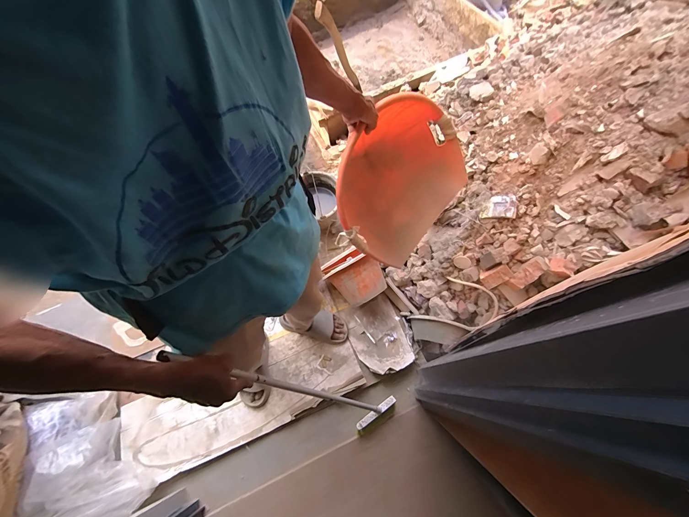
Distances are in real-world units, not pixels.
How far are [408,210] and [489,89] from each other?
64.0 centimetres

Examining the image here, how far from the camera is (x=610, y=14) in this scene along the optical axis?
1.245 metres

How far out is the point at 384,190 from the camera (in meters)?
0.895

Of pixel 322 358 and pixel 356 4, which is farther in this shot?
pixel 356 4

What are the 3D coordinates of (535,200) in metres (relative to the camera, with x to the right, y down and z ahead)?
(0.654, -0.200, 0.994)

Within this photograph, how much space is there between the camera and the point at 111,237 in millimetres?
197

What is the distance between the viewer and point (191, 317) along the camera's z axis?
0.414 metres

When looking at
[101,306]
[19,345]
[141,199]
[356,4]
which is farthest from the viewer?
[356,4]

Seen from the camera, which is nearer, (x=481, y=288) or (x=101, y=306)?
(x=101, y=306)

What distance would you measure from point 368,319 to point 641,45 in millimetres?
1205

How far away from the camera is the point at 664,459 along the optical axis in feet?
0.606

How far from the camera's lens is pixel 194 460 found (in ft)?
3.301

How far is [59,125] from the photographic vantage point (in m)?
0.137

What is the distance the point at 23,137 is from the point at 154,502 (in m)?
1.242

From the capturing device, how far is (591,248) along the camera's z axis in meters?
0.908

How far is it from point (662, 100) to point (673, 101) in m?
0.025

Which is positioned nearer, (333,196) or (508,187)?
(508,187)

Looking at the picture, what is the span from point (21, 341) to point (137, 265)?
203 millimetres

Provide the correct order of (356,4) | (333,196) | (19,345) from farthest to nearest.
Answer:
(356,4) → (333,196) → (19,345)

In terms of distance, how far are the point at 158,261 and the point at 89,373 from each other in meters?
0.203

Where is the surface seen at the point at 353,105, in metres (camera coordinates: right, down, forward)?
(0.018, -0.316, 0.598)

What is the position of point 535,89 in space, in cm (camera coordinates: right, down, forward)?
(67.5, -59.4, 102.1)

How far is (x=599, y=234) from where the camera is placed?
0.905 meters
